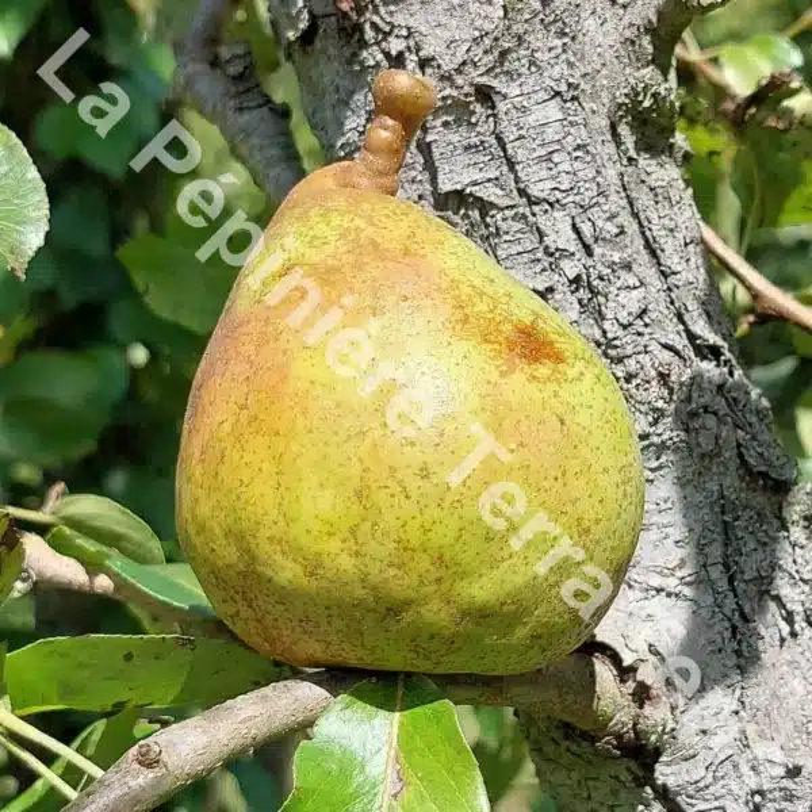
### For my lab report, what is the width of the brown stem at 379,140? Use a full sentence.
Side to side, the width of the brown stem at 379,140 is about 0.8 cm.

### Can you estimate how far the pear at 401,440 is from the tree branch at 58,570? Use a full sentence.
The distance from the tree branch at 58,570 to the pear at 401,440 is 10.6 cm.

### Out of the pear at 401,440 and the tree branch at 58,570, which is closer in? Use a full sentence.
In this photo, of the pear at 401,440 and the tree branch at 58,570, the one closer to the camera is the pear.

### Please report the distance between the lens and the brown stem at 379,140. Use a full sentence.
From the lens, the brown stem at 379,140 is about 32.4 cm away.

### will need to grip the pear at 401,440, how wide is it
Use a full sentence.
The width across the pear at 401,440 works out to 8.4 cm.

